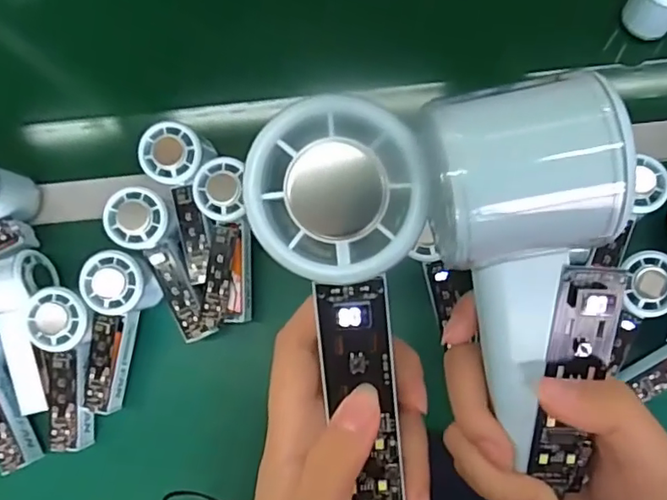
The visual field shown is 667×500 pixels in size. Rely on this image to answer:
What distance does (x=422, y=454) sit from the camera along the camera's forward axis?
220mm

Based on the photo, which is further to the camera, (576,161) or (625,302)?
(625,302)

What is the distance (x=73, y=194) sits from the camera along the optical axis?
639 millimetres

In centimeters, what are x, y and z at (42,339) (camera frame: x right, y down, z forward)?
(-25.4, 8.2, 54.6)

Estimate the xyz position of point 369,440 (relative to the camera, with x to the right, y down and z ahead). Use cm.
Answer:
(1.3, 6.5, 19.0)

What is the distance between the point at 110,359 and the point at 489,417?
437 mm

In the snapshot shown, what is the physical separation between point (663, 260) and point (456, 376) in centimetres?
35.0

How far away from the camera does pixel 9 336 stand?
584 mm

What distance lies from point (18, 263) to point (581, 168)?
53.9cm

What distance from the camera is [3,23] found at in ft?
3.006

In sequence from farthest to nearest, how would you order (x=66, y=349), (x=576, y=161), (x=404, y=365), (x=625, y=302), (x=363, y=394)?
(x=66, y=349), (x=625, y=302), (x=404, y=365), (x=363, y=394), (x=576, y=161)

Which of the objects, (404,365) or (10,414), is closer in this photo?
(404,365)

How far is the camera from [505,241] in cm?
18.2

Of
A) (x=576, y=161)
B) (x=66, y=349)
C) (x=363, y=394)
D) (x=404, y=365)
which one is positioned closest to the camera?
(x=576, y=161)

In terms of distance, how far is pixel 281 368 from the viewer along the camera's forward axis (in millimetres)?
220

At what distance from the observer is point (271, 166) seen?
185mm

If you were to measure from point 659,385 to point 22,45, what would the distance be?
0.980 meters

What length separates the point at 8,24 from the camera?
91.9 cm

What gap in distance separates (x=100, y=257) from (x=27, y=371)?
0.473ft

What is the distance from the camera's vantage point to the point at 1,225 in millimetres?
596

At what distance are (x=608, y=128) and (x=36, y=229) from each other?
1.964ft

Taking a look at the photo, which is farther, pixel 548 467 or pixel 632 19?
pixel 632 19

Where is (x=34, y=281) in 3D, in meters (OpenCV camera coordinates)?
(-0.271, 0.032, 0.572)
